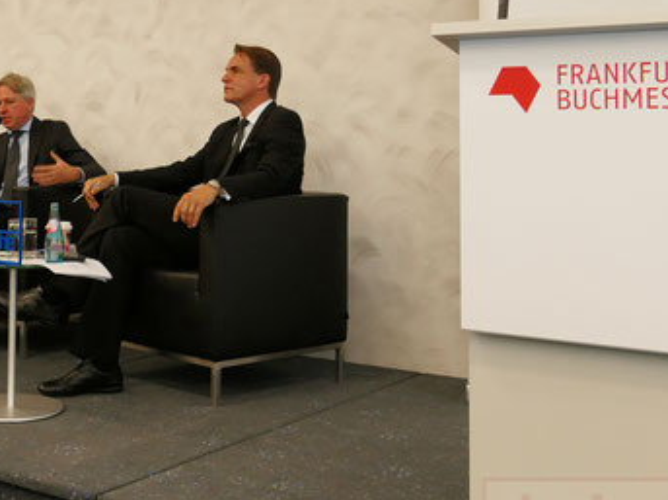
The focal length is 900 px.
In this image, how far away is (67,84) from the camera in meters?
4.61

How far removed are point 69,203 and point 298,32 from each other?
1.25 m

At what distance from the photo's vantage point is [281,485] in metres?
2.22

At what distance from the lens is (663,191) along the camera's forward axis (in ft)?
5.05

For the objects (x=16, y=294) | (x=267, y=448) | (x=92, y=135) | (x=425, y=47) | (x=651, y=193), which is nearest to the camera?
(x=651, y=193)

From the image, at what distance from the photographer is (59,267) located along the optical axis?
8.54 ft

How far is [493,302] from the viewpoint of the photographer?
1.66 metres

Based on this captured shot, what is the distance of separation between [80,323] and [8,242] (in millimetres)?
443

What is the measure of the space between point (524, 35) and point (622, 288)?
0.46m

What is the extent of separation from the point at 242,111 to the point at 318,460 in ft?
5.21

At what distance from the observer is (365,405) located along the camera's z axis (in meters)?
3.12

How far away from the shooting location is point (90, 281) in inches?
121

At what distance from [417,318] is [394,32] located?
117 cm

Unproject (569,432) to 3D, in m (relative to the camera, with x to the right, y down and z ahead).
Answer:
(0.40, 0.31, 1.61)

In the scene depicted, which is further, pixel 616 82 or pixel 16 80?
pixel 16 80

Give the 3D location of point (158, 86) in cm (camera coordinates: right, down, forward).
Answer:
(-85, -79, 431)

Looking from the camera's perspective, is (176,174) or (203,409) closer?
(203,409)

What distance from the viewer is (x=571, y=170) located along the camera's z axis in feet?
5.22

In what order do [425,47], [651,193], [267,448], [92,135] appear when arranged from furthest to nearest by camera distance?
[92,135], [425,47], [267,448], [651,193]

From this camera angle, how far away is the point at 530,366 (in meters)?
1.64

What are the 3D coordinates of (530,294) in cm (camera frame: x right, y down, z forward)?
(34, 8, 163)

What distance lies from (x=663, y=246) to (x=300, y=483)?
43.1 inches

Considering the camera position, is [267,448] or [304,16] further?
[304,16]
